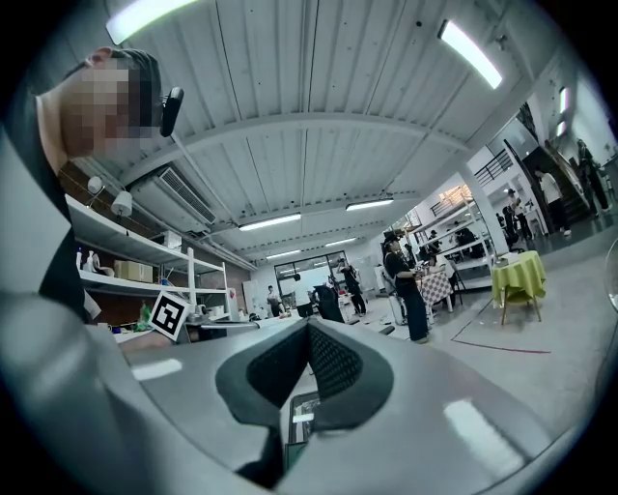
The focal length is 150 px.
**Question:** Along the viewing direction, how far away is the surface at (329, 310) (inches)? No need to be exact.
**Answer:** 43 inches.

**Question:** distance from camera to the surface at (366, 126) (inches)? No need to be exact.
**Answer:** Its depth is about 52 inches.

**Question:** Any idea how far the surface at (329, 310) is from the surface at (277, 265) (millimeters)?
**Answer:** Straight line: 3443 millimeters.

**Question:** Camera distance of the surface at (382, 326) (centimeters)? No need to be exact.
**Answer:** It's 253 centimeters away.

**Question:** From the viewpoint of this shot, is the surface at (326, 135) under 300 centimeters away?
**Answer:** yes

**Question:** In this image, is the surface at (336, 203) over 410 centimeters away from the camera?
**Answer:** no

